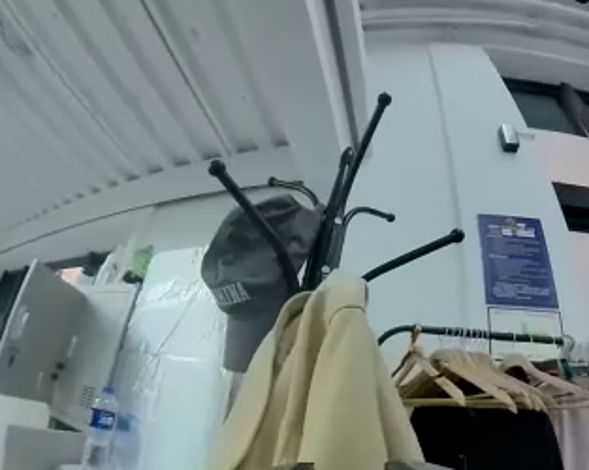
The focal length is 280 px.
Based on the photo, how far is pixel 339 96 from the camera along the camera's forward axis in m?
1.30

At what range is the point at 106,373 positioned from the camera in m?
0.70

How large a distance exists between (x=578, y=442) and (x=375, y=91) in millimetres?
2359

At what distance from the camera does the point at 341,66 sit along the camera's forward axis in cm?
127.2

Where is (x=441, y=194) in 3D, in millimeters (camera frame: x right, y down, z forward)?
(677, -221, 1271)

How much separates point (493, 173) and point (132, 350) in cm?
167.0

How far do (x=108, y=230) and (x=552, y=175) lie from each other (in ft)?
10.58

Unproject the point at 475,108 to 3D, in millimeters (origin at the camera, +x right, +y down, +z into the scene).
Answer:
(1115, -904, 1668)

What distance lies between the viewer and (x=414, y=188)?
1.34 meters

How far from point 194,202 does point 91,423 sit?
57.01 inches

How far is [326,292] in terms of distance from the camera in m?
0.21

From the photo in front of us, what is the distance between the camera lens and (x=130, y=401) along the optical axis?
0.61m

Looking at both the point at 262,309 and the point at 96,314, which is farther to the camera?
the point at 96,314

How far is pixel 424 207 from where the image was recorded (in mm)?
1251

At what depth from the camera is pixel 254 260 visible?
38.8 centimetres

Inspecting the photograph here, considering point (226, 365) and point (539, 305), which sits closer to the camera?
point (226, 365)

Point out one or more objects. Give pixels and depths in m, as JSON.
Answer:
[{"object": "tan jacket", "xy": [320, 373], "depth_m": 0.155}]
